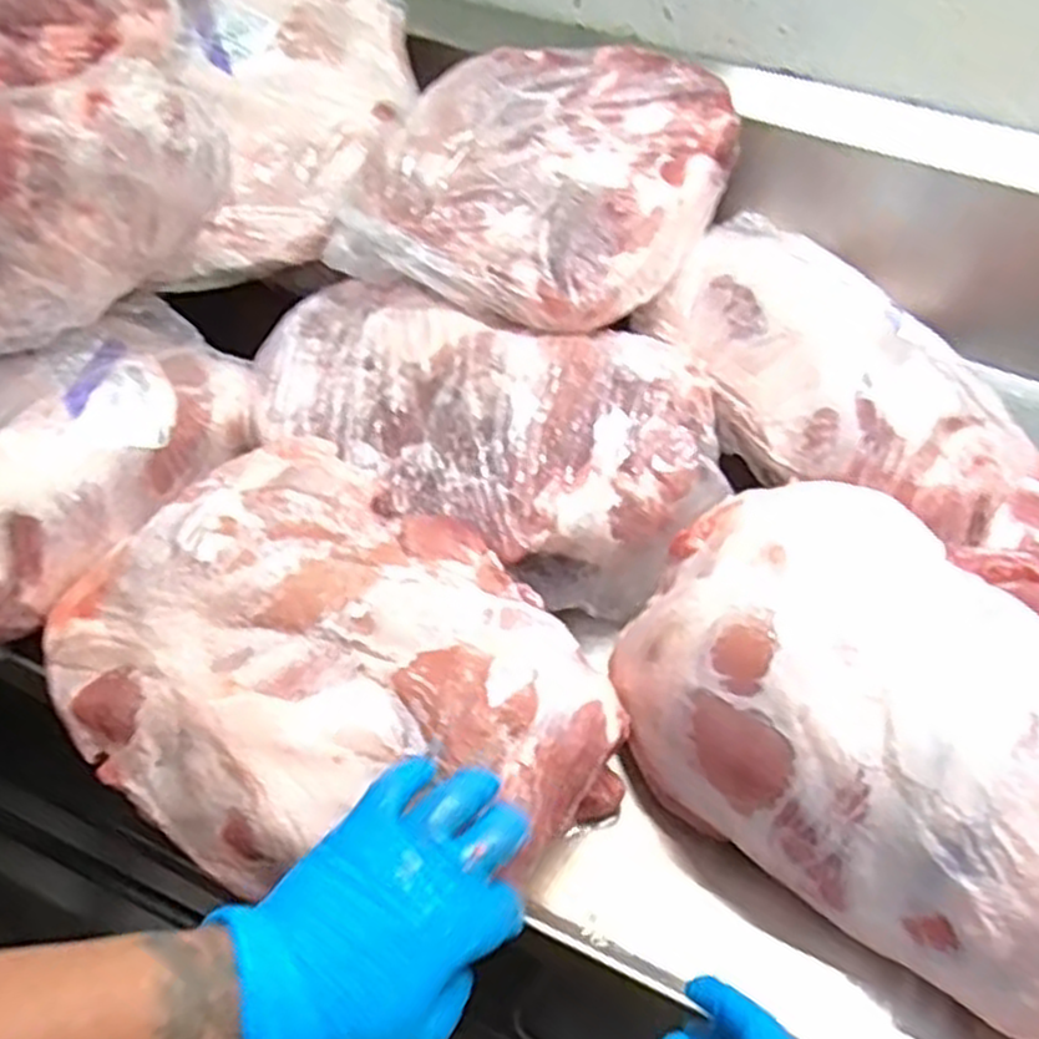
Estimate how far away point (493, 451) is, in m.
0.64
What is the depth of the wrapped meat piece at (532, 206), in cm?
77.4
